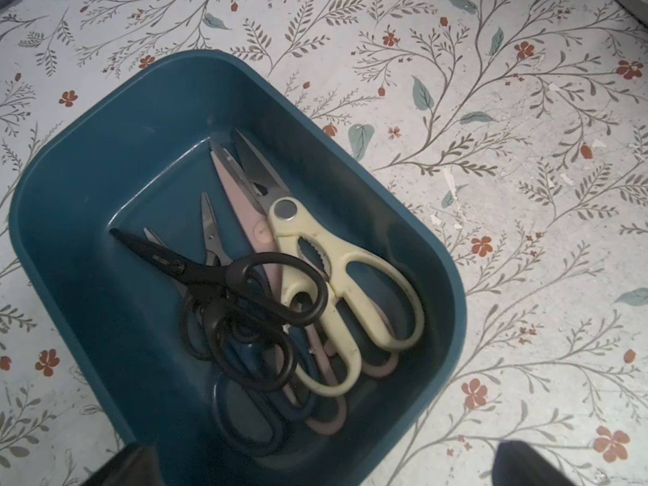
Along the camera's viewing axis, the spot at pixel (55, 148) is 21.5 cm out.
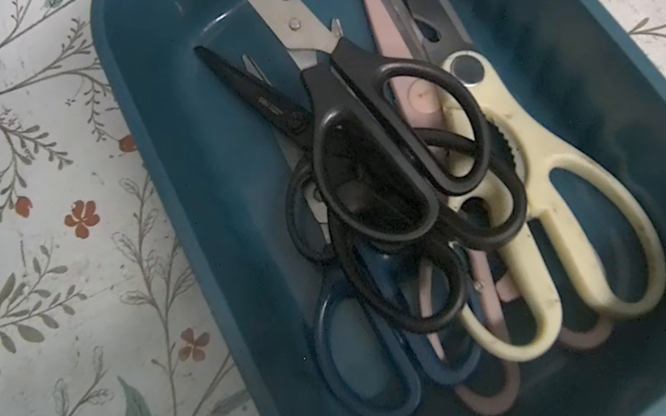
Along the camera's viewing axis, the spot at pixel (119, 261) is 26.6 cm out.
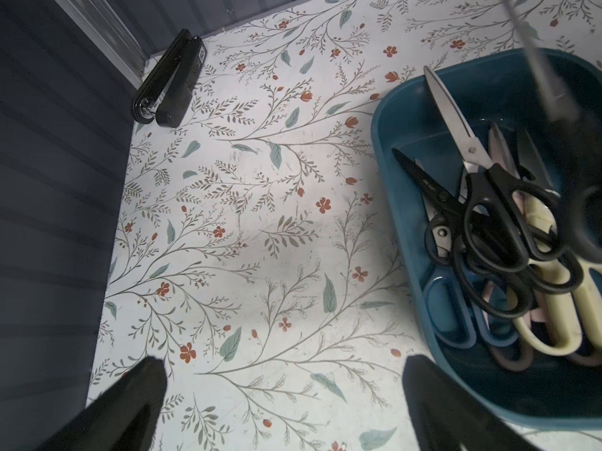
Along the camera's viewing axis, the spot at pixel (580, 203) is 13.6 cm out.
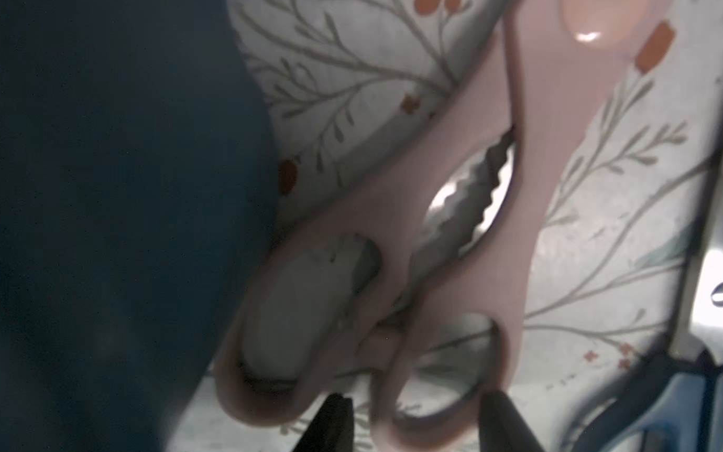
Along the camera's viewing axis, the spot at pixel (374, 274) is 9.0 cm out.
